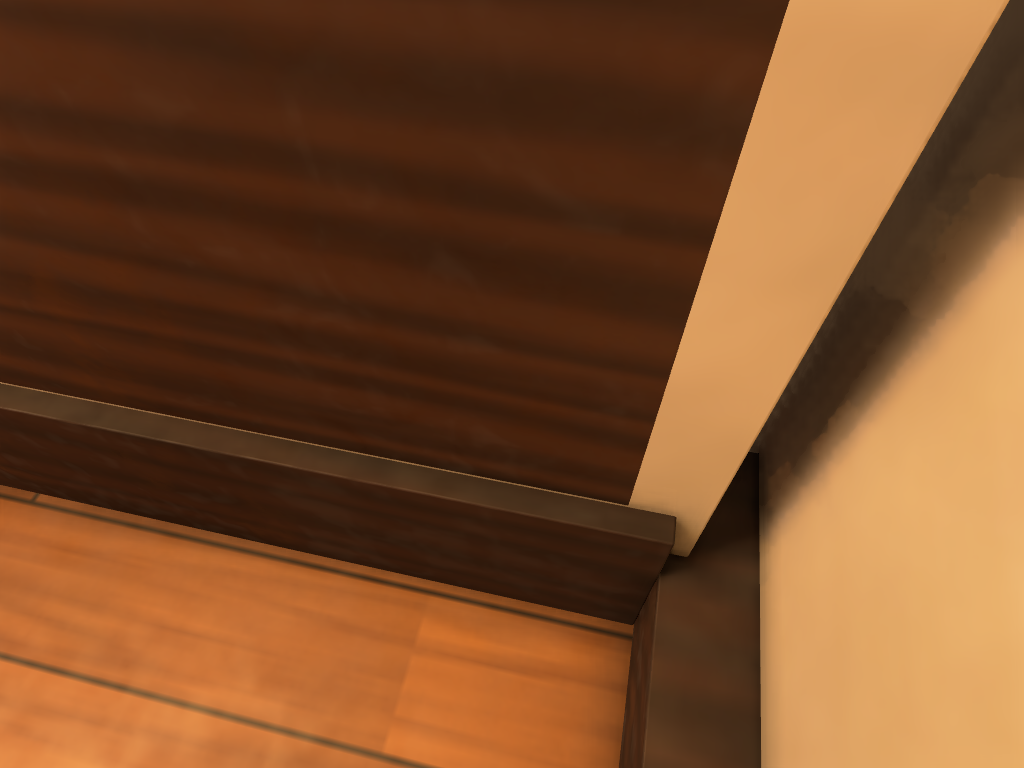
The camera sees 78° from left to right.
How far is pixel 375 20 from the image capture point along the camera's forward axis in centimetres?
19.6

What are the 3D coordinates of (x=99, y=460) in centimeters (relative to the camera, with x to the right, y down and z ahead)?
(-33.1, 6.1, 50.9)

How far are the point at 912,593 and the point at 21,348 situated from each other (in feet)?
1.74

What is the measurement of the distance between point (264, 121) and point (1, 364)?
360 mm

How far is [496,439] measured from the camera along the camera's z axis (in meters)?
0.38

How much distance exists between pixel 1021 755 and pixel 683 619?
0.26 m

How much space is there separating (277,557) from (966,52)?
1.935 ft

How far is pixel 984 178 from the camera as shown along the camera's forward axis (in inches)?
9.79

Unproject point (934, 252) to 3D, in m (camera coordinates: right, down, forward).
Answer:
(0.186, -0.058, 0.278)

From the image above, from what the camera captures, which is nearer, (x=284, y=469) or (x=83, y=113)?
(x=83, y=113)

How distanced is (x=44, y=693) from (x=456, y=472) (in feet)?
1.33

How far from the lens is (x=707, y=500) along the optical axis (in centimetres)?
38.6

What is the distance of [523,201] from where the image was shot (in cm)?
23.8

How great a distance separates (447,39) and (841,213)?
0.462ft

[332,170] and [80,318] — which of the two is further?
[80,318]

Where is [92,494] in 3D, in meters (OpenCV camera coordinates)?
(-0.388, 0.102, 0.586)

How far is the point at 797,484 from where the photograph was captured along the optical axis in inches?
15.87

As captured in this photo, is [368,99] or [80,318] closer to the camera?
[368,99]

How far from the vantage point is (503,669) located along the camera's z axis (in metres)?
0.53

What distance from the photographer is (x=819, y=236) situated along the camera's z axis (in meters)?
0.22

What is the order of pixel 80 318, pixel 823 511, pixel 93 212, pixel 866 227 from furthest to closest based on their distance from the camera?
pixel 80 318 → pixel 823 511 → pixel 93 212 → pixel 866 227

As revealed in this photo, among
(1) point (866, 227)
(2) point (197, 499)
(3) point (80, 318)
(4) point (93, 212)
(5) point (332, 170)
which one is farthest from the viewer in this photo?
(2) point (197, 499)

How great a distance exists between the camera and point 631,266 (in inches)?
9.92
